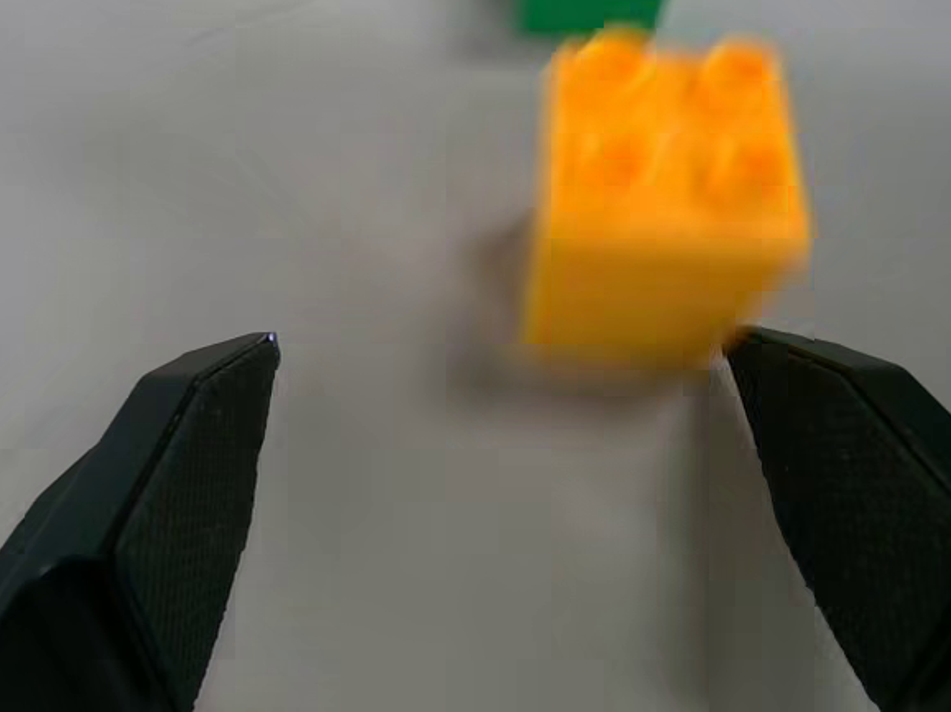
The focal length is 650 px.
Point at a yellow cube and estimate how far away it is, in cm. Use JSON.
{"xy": [670, 219], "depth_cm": 8.1}
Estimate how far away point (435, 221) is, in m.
0.121
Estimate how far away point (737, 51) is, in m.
0.092
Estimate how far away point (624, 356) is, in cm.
10.6
